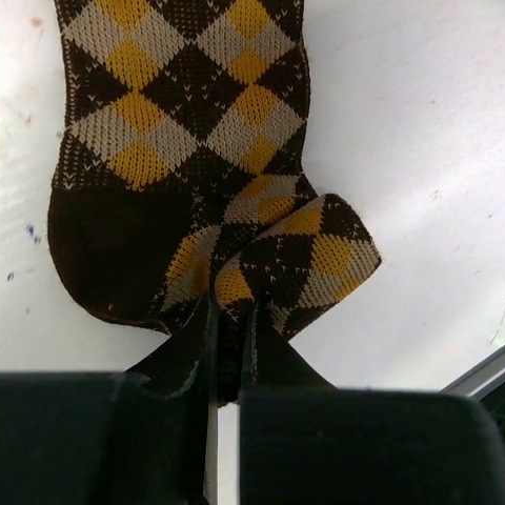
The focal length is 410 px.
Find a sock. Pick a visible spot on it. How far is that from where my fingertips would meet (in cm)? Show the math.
Where the fingertips would meet: at (239, 304), depth ≈ 14.9 cm
Sock: at (184, 197), depth ≈ 13.3 cm
Forward = object depth − fingertip depth = 13.3 − 14.9 = -1.6 cm
Right of the fingertips ≈ -1.7 cm
Down from the fingertips ≈ -3.6 cm
Straight-line distance = √(forward² + right² + down²) = √((-1.6)² + (-1.7)² + (-3.6)²) = 4.3 cm
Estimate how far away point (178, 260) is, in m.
0.138
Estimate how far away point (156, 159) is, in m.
0.124
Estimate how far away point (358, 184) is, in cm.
17.7
